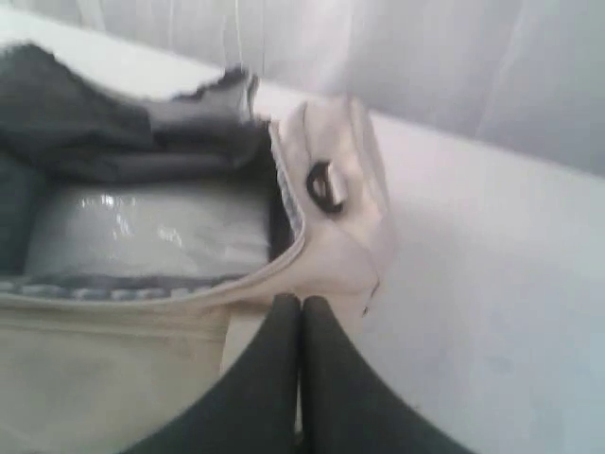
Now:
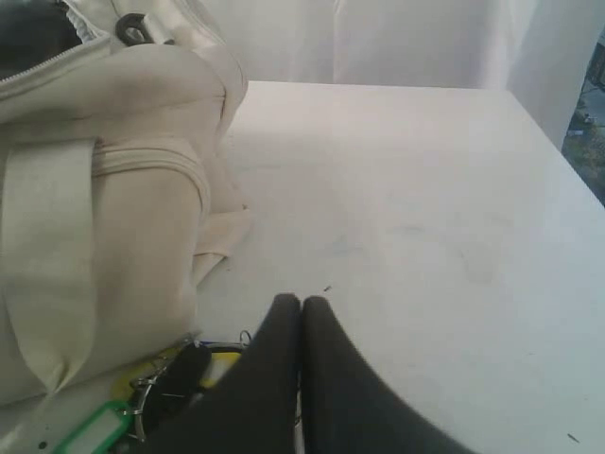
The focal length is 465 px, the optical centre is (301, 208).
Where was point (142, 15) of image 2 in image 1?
[327, 163]
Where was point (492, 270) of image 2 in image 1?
[565, 429]
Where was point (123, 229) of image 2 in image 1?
hidden
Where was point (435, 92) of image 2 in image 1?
[580, 185]
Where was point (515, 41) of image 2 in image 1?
out of view
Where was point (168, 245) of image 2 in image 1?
hidden
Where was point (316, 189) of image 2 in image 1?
[431, 286]
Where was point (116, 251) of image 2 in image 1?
hidden
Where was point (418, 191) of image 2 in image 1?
[524, 316]
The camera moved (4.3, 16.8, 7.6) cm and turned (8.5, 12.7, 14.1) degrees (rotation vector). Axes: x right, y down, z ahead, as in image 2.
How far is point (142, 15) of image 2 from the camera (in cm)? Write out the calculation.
Same point in image 1: (327, 163)
Lens distortion: small
Without the rotation = (327, 163) rotated by (-8.5, -12.7, -14.1) degrees = (221, 239)
Shift in y = 239 - 15 = 224 px
Pixels from centre = 239 - 208 = 31 px
Depth = (focal length × move down - pixels from centre × move ahead) / shift = (465 × 16.8 - 31 × 7.6) / 224 = (7812 - 235.6) / 224 = 7576.4 / 224 = 33.8 cm
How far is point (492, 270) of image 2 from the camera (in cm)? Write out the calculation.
Same point in image 1: (565, 429)
Lens distortion: small
Without the rotation = (565, 429) rotated by (-8.5, -12.7, -14.1) degrees = (506, 431)
Shift in y = 431 - 270 = 161 px
Pixels from centre = 431 - 208 = 223 px
Depth = (focal length × move down - pixels from centre × move ahead) / shift = (465 × 16.8 - 223 × 7.6) / 161 = (7812 - 1694.8) / 161 = 6117.2 / 161 = 38.0 cm
